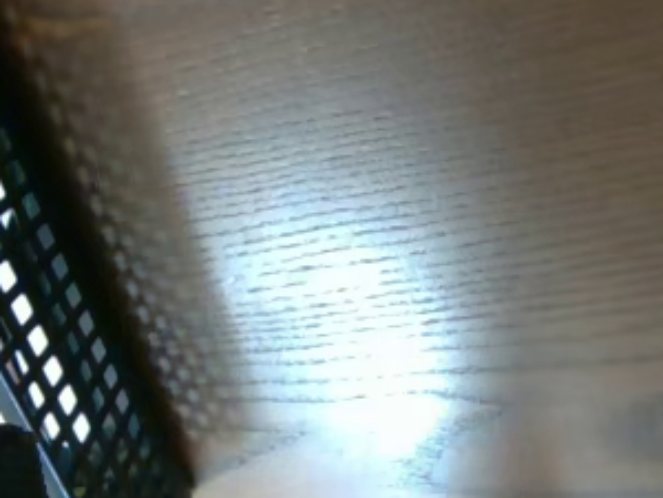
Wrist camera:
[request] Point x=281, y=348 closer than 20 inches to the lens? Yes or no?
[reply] Yes
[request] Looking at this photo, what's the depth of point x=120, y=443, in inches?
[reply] Approximately 10.9 inches
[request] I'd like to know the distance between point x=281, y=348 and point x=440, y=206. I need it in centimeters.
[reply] Approximately 9.1 centimeters
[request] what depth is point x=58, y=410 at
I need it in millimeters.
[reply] Approximately 242 millimeters
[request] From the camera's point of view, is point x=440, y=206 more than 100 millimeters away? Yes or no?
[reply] Yes
